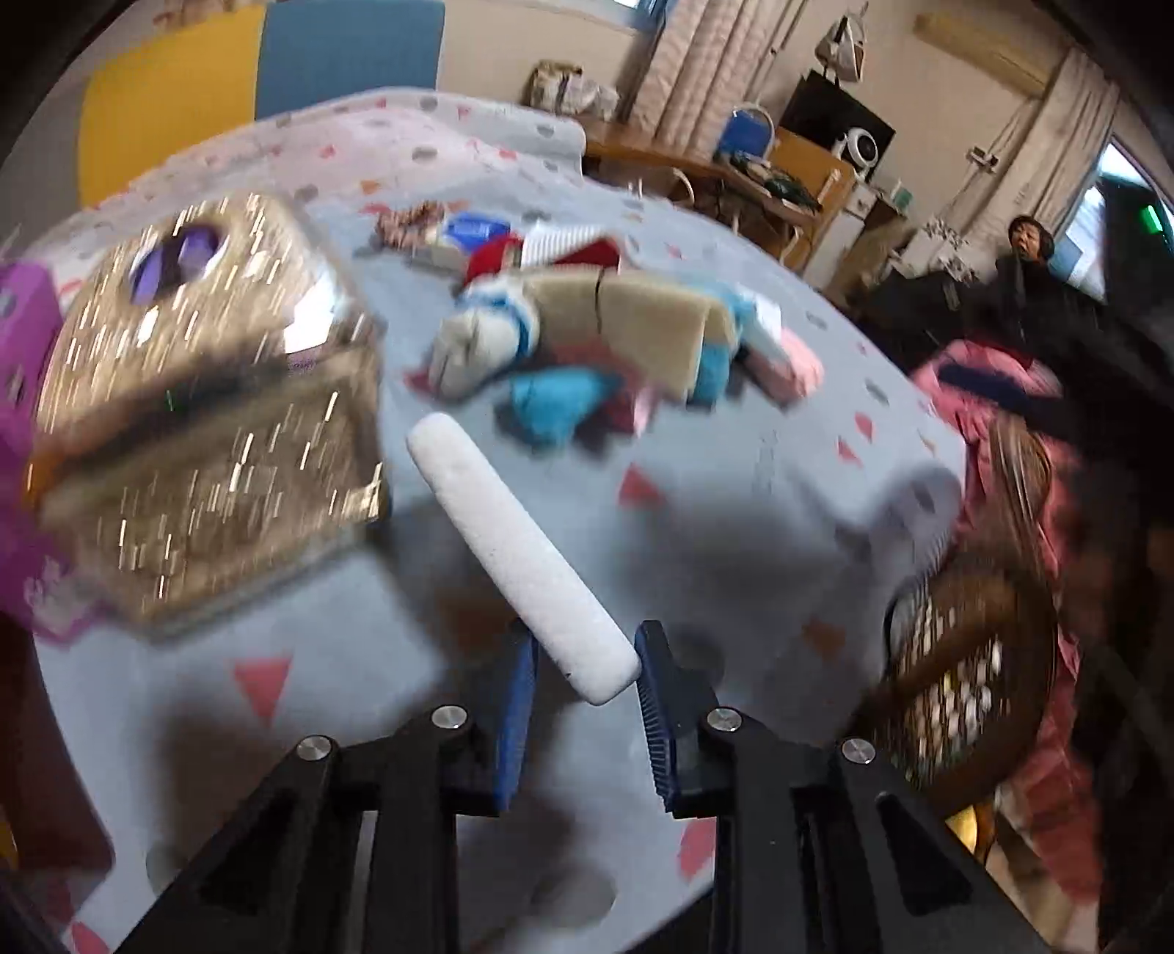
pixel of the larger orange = Larger orange not found
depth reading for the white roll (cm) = 12.0
